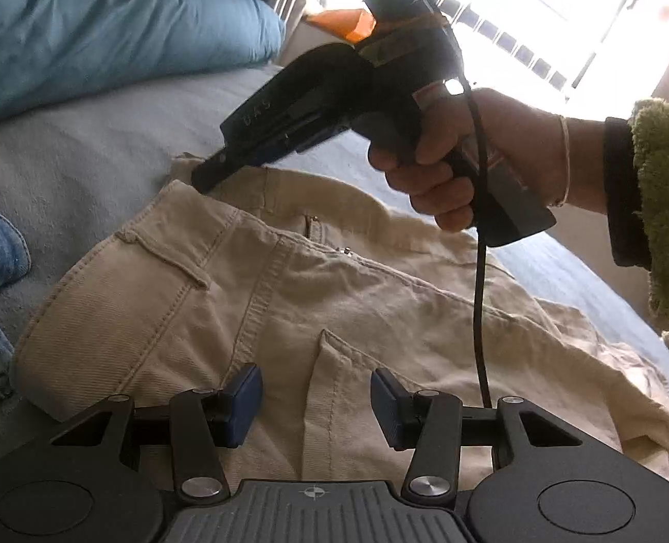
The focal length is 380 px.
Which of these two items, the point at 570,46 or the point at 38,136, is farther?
the point at 570,46

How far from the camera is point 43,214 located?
6.25 inches

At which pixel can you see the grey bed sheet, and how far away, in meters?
(98, 152), 0.217 meters

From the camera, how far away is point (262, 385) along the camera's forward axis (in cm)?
13.1

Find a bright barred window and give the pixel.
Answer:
[546,23]

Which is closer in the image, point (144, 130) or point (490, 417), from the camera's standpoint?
point (490, 417)

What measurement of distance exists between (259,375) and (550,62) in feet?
7.384

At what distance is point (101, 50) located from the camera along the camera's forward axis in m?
0.241

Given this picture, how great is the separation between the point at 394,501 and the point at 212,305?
0.113 meters

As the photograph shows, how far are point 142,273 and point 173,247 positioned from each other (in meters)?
0.021

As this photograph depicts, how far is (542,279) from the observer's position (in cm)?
49.7

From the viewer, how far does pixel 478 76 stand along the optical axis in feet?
5.768

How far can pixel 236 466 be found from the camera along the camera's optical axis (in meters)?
0.109

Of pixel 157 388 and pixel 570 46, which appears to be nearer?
pixel 157 388

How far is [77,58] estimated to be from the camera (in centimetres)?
21.9

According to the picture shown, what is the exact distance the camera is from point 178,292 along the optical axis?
14.3cm

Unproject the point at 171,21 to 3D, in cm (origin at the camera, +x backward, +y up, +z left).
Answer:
(-31.2, 26.1, 16.4)

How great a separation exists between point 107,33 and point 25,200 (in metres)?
0.188

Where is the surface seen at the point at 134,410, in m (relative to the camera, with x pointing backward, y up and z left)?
(-0.085, -0.035, 0.051)
